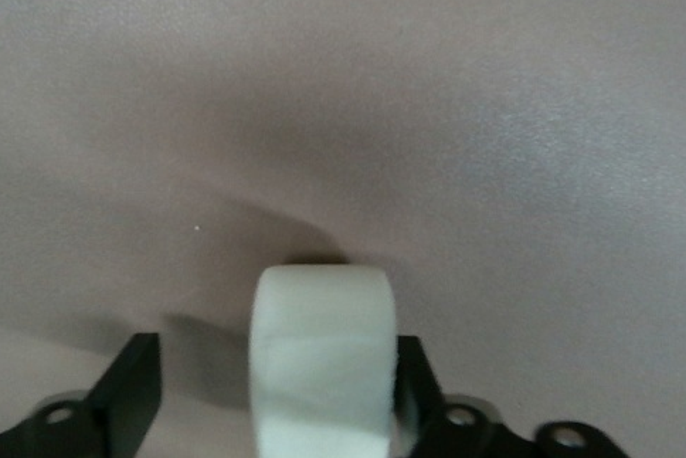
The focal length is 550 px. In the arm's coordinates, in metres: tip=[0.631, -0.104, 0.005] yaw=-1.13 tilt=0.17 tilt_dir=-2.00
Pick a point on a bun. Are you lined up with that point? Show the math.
Bun: pixel (322, 370)
Where the gripper would land: (274, 379)
Error right in the picture ≈ 0.011 m
Error up in the picture ≈ 0.020 m
Picture right, in the arm's axes = (cos(yaw), sin(yaw)) = (cos(-1.13), sin(-1.13)) = (0.427, -0.904)
Picture up, in the arm's axes = (-sin(yaw), cos(yaw)) = (0.904, 0.427)
Move = error right × picture right + error up × picture up = 0.011 × (0.427, -0.904) + 0.020 × (0.904, 0.427) = (0.023, -0.001) m
New position = tip + move = (0.631, -0.104) + (0.023, -0.001) = (0.654, -0.105) m
Length of the move = √(0.023² + (-0.001)²) = 0.023 m
Lined up (within 0.02 m)? 0.023 ≥ 0.02, so no
